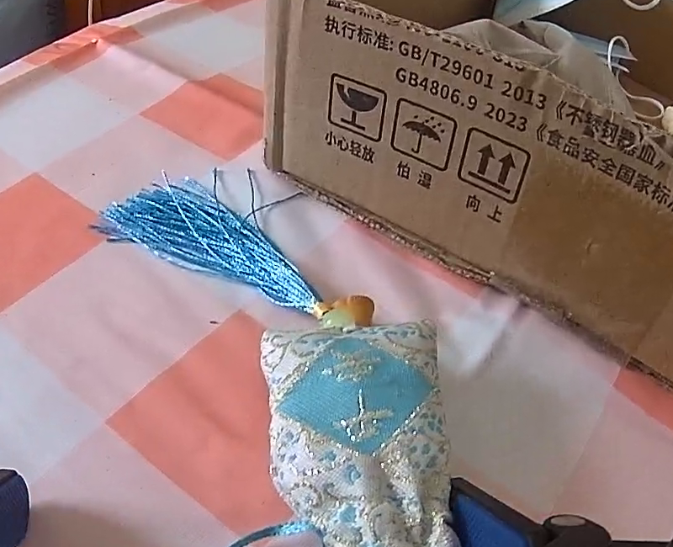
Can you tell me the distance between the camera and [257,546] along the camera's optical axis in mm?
136

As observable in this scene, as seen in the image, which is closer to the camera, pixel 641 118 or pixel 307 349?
pixel 307 349

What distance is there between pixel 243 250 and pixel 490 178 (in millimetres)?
82

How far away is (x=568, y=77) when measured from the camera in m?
0.254

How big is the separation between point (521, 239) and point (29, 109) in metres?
0.214

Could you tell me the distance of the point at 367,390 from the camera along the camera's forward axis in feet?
0.483

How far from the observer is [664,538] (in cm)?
15.2

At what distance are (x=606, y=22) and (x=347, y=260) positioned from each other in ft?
0.861

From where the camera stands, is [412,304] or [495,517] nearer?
[495,517]

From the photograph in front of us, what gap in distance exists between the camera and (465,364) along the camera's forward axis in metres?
0.185

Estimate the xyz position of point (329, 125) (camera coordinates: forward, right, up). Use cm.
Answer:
(20.7, -0.2, 5.0)

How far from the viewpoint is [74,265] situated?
0.633 feet

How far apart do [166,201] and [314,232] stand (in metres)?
0.053

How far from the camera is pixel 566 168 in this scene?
16.9cm

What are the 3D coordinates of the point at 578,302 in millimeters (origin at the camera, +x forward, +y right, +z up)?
(191, 78, -8)

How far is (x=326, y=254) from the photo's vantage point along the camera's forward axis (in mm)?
211

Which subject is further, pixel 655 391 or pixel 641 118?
pixel 641 118
